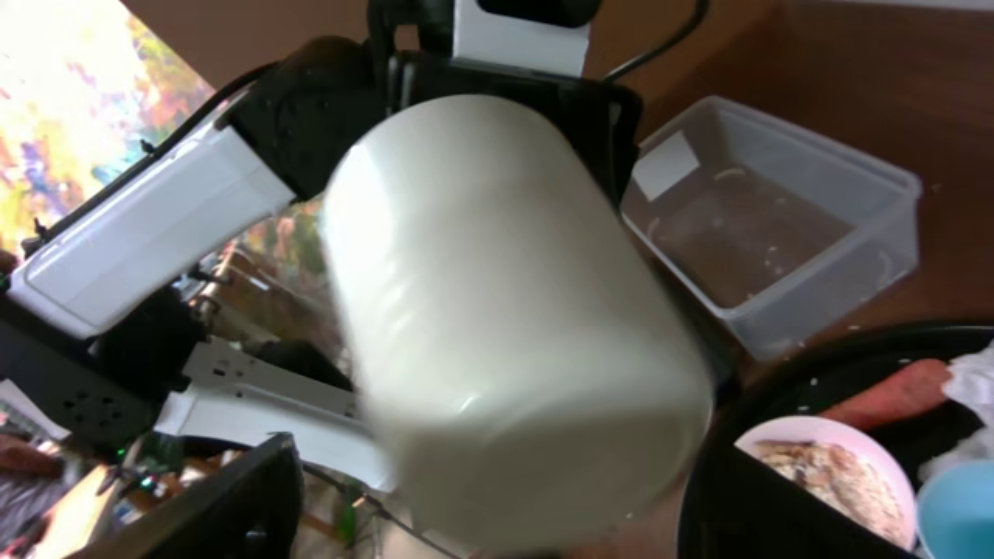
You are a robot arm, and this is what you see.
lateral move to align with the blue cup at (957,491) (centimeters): right 25.4
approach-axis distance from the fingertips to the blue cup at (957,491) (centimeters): 13.1
